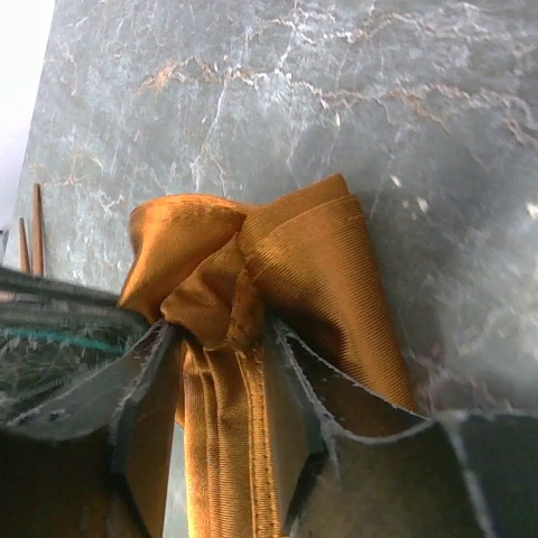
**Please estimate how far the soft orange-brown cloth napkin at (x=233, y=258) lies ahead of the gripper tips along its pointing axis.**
0.6 cm

